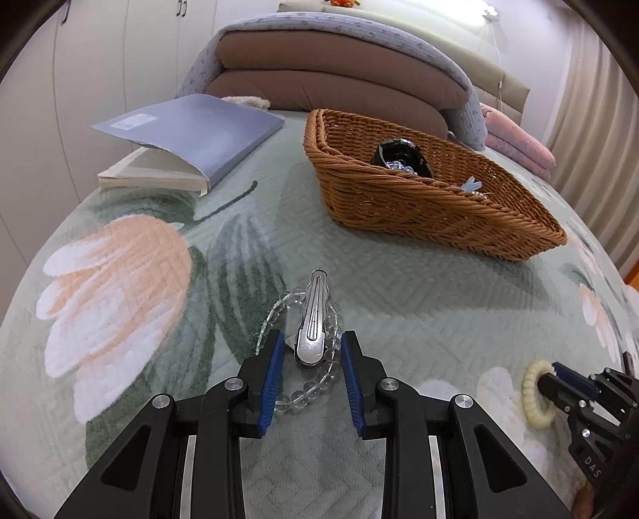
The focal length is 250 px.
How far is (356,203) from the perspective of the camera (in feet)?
0.534

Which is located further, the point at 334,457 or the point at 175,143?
the point at 175,143

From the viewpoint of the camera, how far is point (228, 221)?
180 millimetres

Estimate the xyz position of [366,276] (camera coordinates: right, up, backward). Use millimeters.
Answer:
(35, -2, -163)

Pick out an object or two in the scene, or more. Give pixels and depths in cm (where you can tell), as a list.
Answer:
- wicker basket (399,208): 16.0 cm
- silver hair clip (314,319): 12.5 cm
- clear bead bracelet (308,395)
- grey-covered book (192,140): 20.9 cm
- hair tie (533,399)

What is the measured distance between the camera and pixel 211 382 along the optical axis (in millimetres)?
103

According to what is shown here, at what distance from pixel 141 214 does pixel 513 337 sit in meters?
0.329

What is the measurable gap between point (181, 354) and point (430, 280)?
6.64 inches

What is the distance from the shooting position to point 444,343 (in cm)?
13.4

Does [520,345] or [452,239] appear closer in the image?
[520,345]

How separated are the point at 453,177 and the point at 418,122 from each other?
1.003ft

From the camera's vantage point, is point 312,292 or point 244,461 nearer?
point 244,461

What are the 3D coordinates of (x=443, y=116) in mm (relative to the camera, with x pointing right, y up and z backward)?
(389, 474, -560)

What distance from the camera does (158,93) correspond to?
856 mm

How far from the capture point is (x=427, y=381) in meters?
0.117

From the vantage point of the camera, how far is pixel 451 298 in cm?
16.0

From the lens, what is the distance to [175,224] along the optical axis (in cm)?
17.1

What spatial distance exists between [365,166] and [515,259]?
0.679ft
